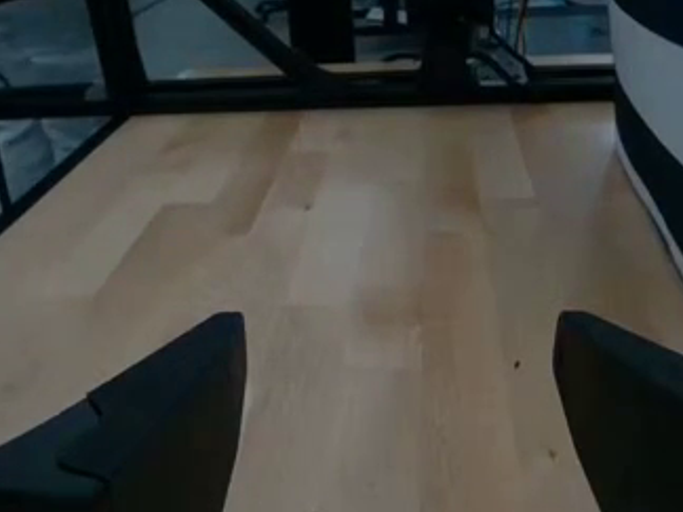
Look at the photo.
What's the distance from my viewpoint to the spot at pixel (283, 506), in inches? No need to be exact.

Approx. 12 inches

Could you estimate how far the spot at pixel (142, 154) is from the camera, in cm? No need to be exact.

Approx. 68 centimeters

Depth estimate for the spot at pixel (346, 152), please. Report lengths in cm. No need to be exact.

Approx. 65 centimeters

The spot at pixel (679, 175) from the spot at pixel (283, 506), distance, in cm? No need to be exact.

Approx. 29 centimeters

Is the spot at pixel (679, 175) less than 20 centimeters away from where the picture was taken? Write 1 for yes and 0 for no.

0

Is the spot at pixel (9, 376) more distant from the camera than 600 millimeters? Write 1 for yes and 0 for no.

0

